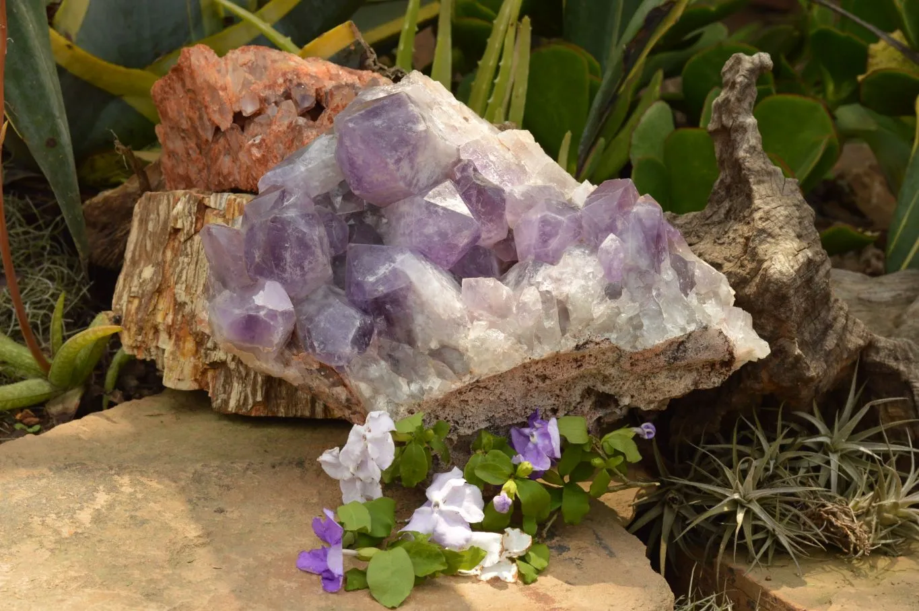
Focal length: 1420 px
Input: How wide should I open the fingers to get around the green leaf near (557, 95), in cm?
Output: 5.2
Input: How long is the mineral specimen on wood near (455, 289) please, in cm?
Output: 32.8
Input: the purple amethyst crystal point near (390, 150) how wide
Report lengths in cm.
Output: 7.4
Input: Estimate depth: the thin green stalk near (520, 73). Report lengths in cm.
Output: 113.6
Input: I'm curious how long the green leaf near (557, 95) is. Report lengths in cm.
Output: 9.5
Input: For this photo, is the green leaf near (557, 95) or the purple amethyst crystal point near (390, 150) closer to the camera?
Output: purple amethyst crystal point
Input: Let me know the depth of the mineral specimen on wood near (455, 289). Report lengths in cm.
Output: 85.0
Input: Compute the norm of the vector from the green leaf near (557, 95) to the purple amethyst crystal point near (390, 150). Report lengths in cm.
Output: 37.6
